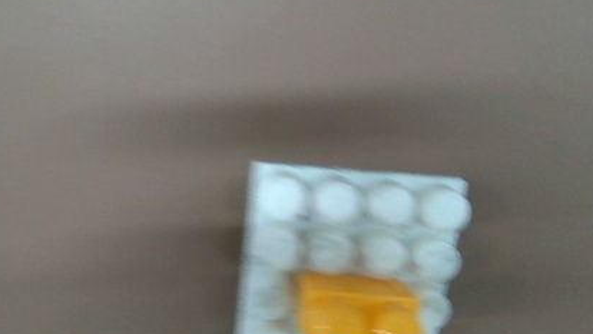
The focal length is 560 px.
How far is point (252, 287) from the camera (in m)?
0.348
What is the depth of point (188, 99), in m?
0.330
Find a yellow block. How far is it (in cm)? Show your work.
Location: (348, 310)
Edges: (298, 310), (417, 319)
Span in pixels = sqrt((417 - 298)**2 + (319 - 310)**2) = 119 px
Actual span ~ 6.4 cm
Distance = focal length * actual span / span in pixels = 560 * 6.4 / 119 = 30.1 cm
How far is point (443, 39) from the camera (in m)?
0.321
